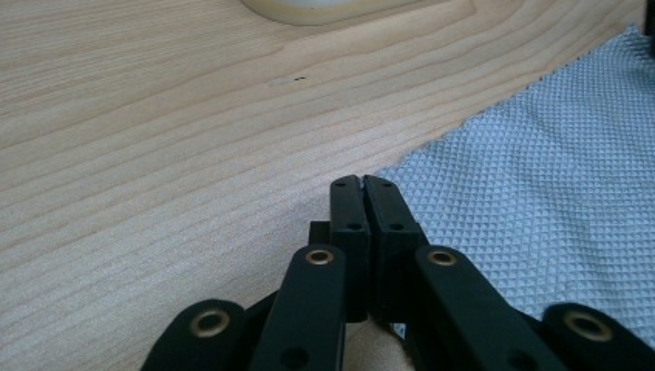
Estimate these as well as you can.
Q: Estimate depth: the spot at (277, 255).
A: Roughly 4.2in
Q: Please compute the straight-line distance between the spot at (482, 147) and the spot at (277, 255).
A: Roughly 3.8in
Q: How far does the spot at (128, 302) lie from the point of view of this shot?
A: Roughly 3.7in
Q: How much farther than the spot at (76, 189) is the spot at (493, 78) from the camera?
A: Roughly 2.5in
Q: Depth reading at the spot at (108, 348)?
A: Roughly 3.4in
